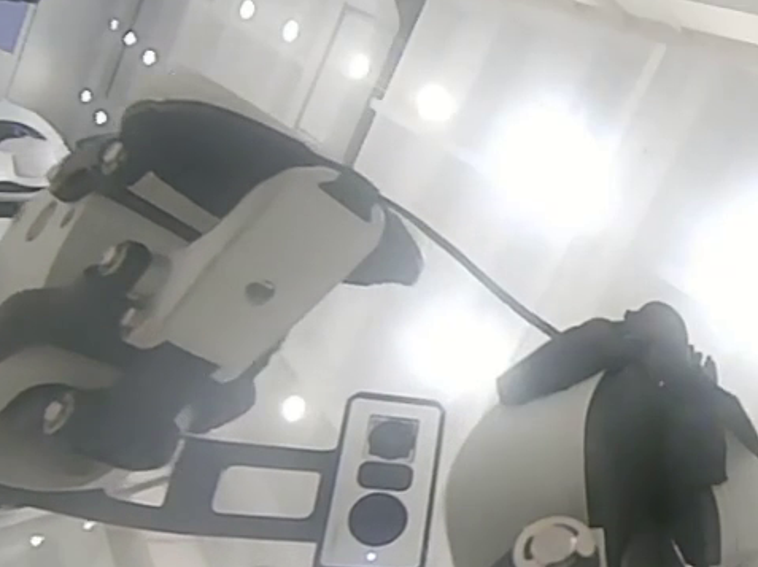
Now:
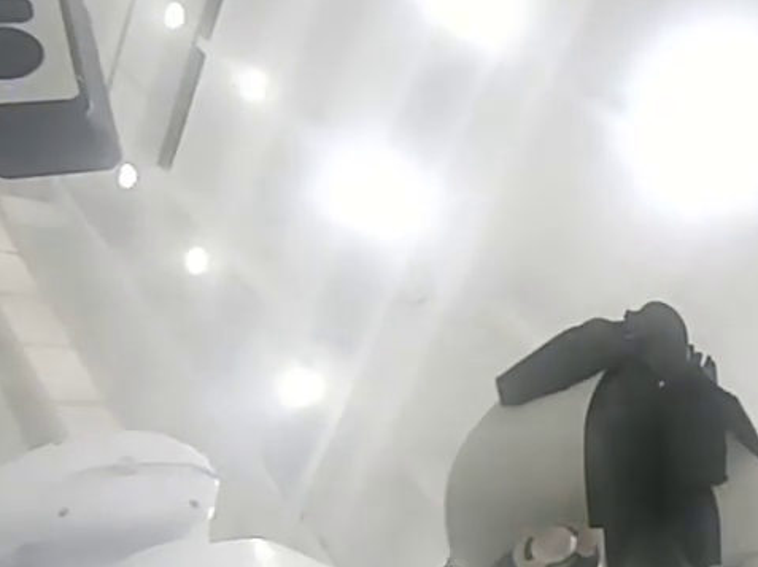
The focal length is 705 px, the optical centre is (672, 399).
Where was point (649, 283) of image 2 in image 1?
hidden
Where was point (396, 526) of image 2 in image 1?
out of view
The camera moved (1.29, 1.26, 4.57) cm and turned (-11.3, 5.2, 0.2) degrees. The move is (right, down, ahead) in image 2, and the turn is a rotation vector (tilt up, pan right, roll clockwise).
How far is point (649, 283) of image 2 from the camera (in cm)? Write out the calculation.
Match in image 1: hidden, so can't triangulate
Estimated depth: about 307.2 cm
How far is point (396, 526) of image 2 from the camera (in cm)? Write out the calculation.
Match in image 1: out of view, so can't triangulate
Estimated depth: about 366.2 cm
